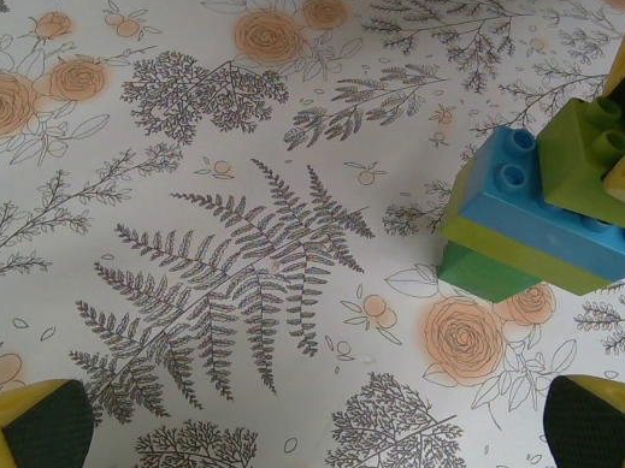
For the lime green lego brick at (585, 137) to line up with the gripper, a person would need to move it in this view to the left.
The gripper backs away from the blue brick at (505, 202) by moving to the left.
